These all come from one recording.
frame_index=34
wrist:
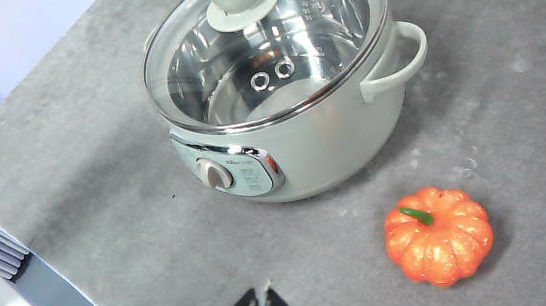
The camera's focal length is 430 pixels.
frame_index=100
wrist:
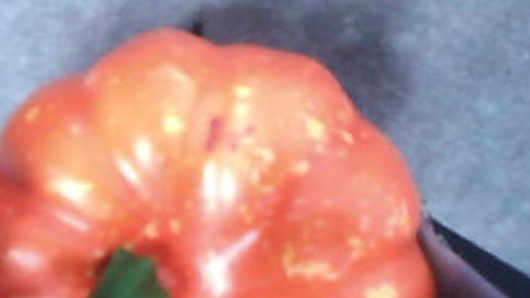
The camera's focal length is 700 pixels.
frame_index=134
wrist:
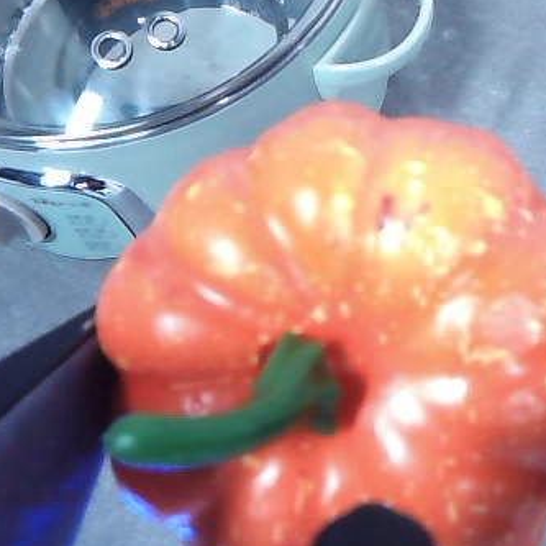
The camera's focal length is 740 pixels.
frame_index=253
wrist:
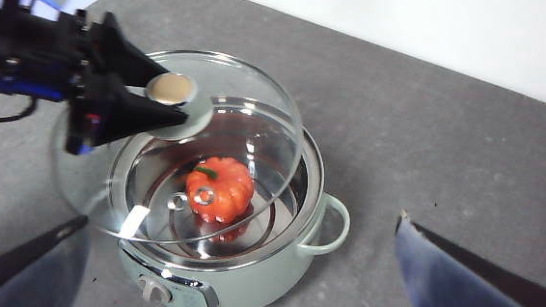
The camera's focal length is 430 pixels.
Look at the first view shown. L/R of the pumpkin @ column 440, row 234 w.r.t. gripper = Right.
